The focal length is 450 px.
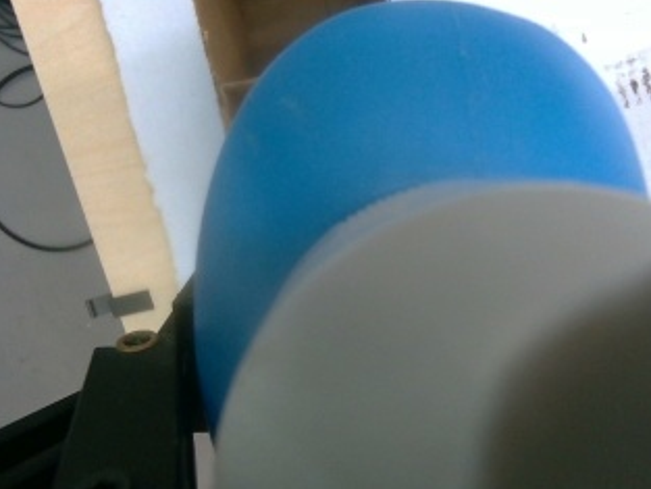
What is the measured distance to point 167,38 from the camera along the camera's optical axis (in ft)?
1.320

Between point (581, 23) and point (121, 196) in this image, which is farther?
point (121, 196)

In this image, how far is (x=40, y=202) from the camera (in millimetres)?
1095

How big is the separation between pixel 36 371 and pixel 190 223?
1037 mm

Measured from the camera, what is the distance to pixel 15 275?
1.137 m

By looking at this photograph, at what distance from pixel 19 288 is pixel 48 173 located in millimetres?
306

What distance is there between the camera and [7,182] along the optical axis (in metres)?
1.091

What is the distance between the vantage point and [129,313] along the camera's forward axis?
469 mm

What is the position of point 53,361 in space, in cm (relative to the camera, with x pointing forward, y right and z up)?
(117.4, -70.5, -30.2)

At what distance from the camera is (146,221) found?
0.445 m

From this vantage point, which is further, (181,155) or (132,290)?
(132,290)

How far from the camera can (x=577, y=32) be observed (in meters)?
0.376

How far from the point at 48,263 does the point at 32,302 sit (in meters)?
0.118

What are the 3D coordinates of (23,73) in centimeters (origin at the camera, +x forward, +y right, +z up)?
(103.8, -69.1, 39.1)

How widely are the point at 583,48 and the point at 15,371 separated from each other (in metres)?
1.406

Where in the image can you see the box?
(246,46)

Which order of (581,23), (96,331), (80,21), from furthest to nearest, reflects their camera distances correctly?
1. (96,331)
2. (80,21)
3. (581,23)

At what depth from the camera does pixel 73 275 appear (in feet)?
3.687
